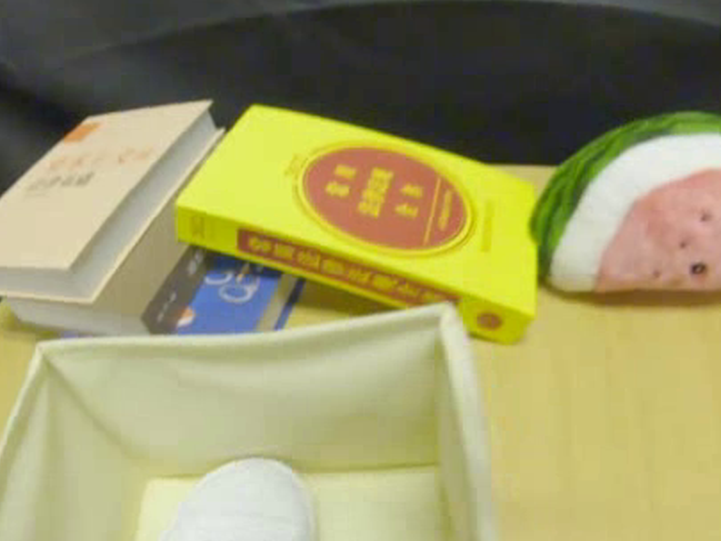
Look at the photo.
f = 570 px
* **range offset pixel (372, 241) behind pixel (607, 461):** 7.8cm
* **range offset pixel (2, 6) behind pixel (650, 483):** 25.9cm
* **range offset pixel (216, 324) behind pixel (513, 468):** 8.0cm
* **pixel (643, 79) distance from lens:** 59.6cm
* **pixel (216, 324) ↔ pixel (372, 241) distance:** 13.5cm
